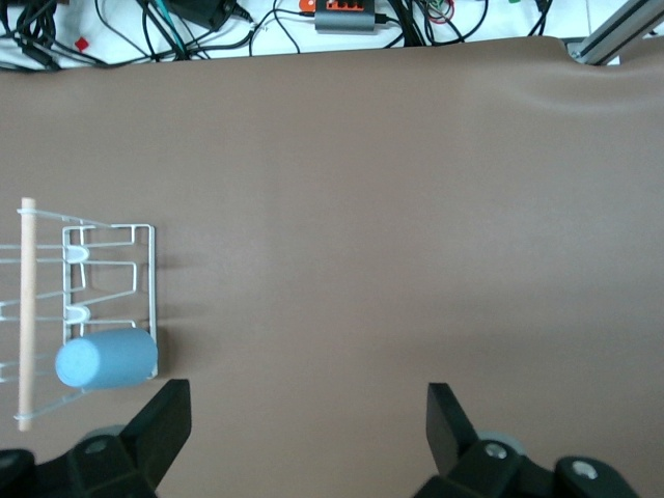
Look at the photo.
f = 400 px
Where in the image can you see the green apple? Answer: I don't see the green apple anywhere in the frame.
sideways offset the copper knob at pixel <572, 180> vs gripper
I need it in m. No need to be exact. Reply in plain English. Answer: I can't find the copper knob in this picture.
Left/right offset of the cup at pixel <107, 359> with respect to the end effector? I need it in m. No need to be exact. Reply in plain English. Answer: My estimate is 0.25m to the left.
